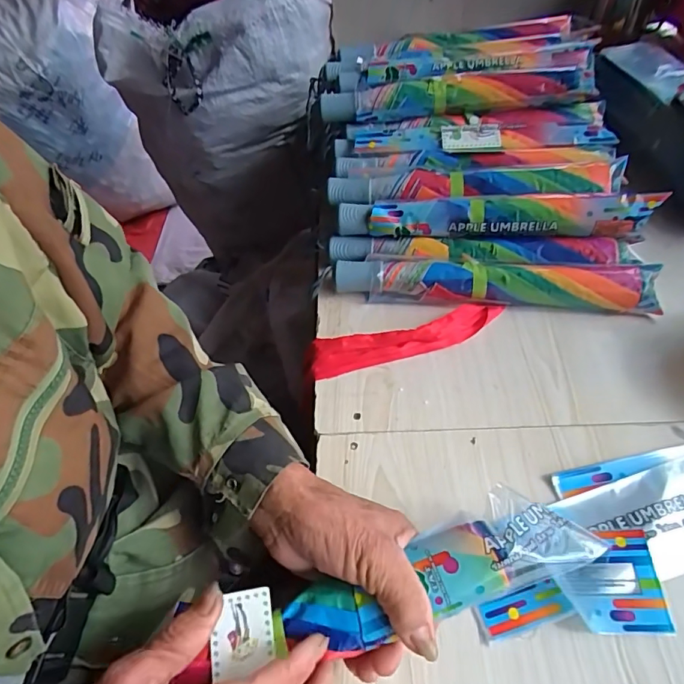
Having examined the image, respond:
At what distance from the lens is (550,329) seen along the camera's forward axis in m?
0.518

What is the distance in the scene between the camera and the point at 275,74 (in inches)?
30.95

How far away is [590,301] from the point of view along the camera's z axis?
52.5cm

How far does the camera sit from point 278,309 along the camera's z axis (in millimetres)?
922

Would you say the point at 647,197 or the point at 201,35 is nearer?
the point at 647,197

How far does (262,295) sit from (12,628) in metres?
0.740

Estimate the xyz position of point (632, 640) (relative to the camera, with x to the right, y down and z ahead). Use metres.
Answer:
(0.217, 0.223, 0.347)

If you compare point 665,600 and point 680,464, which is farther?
point 680,464

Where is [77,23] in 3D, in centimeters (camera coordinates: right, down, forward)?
(-72.7, -87.4, 129.8)

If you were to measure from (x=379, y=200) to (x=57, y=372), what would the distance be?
0.405 metres

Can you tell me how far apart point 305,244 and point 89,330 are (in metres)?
0.674

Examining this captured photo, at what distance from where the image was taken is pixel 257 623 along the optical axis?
0.304 metres

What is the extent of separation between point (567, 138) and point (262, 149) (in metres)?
0.518

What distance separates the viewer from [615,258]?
1.749ft

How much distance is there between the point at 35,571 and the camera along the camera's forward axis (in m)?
0.259

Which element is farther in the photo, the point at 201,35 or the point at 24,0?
the point at 24,0

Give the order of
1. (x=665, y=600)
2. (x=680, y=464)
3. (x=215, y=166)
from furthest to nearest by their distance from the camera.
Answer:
1. (x=215, y=166)
2. (x=680, y=464)
3. (x=665, y=600)

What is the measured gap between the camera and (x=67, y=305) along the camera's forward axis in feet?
0.950

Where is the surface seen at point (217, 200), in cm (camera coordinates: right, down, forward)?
(-25.0, -28.5, 94.7)

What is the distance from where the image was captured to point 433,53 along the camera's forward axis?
655 mm

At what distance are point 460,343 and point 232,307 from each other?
1.966 ft

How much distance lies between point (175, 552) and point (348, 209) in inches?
15.85

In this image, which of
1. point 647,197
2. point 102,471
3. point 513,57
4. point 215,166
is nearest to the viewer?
point 102,471
